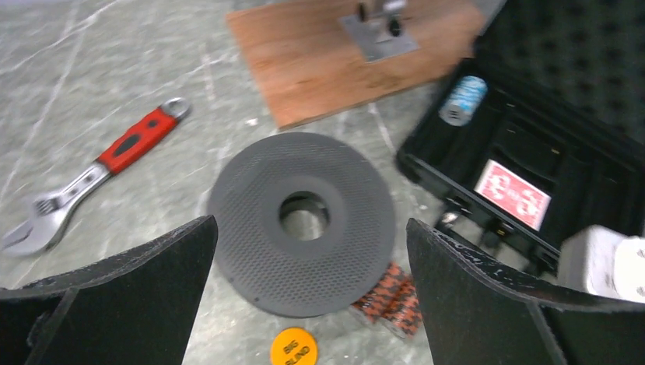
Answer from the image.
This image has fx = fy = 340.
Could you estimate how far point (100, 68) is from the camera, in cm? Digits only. 46.3
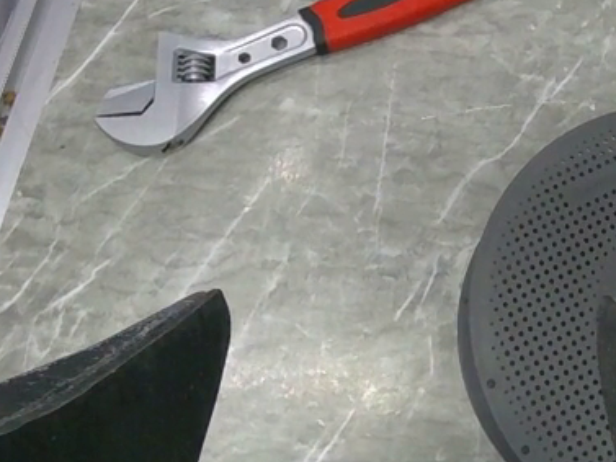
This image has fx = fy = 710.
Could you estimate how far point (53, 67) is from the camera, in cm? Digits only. 43.0
